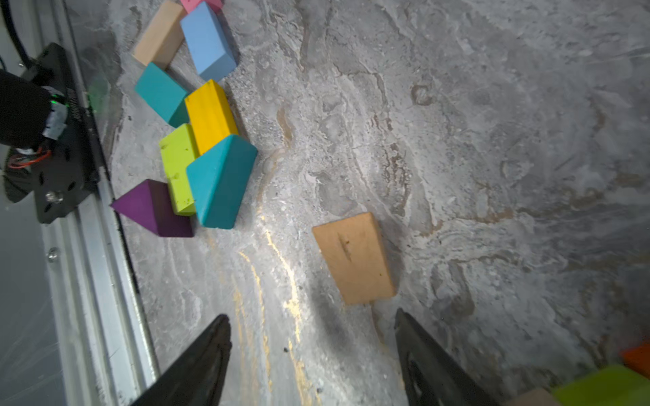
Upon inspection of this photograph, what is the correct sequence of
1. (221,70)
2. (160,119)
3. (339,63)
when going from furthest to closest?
1. (160,119)
2. (221,70)
3. (339,63)

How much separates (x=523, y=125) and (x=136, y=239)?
27.8 cm

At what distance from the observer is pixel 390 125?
14.1cm

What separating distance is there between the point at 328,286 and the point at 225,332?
6.5cm

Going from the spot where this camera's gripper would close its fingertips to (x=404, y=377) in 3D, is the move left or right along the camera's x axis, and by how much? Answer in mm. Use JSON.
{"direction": "right", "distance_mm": 33}

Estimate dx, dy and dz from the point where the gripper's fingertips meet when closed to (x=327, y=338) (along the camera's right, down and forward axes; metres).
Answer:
(0.007, 0.026, 0.037)

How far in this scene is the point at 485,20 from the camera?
0.13 m

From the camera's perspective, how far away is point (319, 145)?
153 millimetres

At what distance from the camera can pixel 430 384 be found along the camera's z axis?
0.07 m

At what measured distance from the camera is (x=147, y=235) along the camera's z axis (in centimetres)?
18.7

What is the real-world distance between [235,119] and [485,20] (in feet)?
0.57

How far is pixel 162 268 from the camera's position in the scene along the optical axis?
0.18m

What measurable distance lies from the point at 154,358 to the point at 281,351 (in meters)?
0.10

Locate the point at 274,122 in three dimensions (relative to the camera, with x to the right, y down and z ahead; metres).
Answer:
(-0.029, -0.052, 0.166)

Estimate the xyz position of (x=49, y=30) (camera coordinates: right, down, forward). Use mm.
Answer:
(-331, -196, 283)

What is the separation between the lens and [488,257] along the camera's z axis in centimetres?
11.6

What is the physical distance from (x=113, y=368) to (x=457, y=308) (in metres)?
0.24

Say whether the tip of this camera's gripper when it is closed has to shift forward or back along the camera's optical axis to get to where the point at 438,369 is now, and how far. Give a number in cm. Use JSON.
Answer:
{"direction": "back", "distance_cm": 2.3}

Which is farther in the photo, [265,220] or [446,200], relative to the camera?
[265,220]

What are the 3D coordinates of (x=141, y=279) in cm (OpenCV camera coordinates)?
(-13.9, 6.1, 18.2)

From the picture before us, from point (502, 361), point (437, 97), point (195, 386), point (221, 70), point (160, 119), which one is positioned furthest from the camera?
point (160, 119)

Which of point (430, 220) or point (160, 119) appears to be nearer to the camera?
point (430, 220)

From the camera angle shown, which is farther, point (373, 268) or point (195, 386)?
point (373, 268)

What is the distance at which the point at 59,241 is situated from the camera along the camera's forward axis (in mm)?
214

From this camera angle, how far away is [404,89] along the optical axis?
142 mm

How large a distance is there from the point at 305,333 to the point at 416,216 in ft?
0.30

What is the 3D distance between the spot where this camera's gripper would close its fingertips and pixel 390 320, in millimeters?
52
